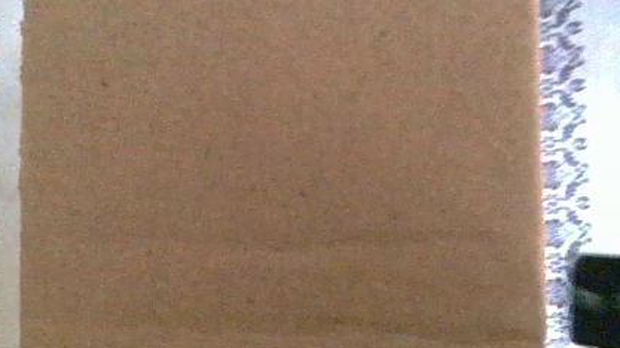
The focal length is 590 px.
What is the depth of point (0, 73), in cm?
17.1
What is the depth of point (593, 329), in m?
0.248
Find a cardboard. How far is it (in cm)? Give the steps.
Location: (284, 316)
Edge pixels: (23, 190), (538, 190)
Apparent size = 538 - 23 = 515 px
True size: about 4.7 cm
Depth = focal length * true size / apparent size = 590 * 4.7 / 515 = 5.4 cm
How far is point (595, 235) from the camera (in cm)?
57.6
